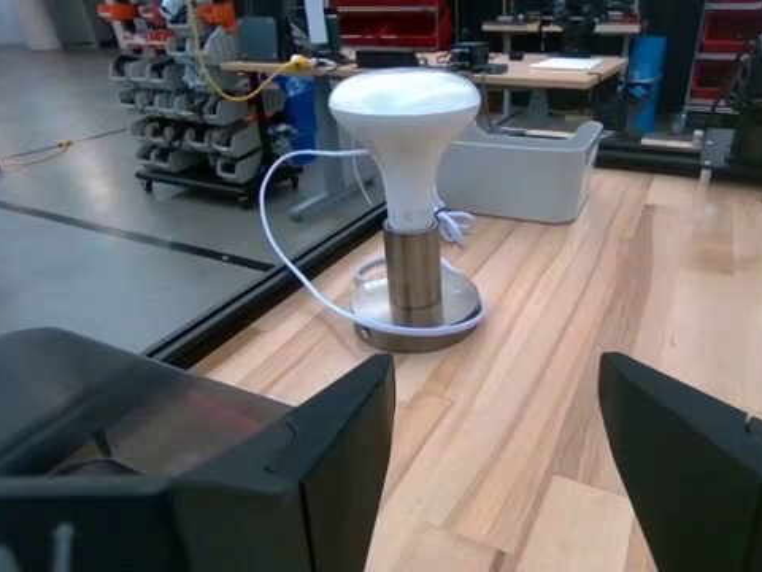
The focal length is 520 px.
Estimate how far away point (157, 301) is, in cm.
214.4
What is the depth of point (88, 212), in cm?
305.9
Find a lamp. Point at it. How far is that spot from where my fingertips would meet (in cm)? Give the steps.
Where the fingertips would meet: pixel (502, 381), depth ≈ 11.0 cm
Lamp: pixel (404, 110), depth ≈ 29.2 cm
Forward = object depth - fingertip depth = 29.2 - 11.0 = 18.2 cm
Right of the fingertips ≈ -3.9 cm
Down from the fingertips ≈ -12.2 cm
Distance = √(forward² + right² + down²) = √(18.2² + (-3.9)² + (-12.2)²) = 22.3 cm
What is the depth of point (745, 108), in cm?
62.1
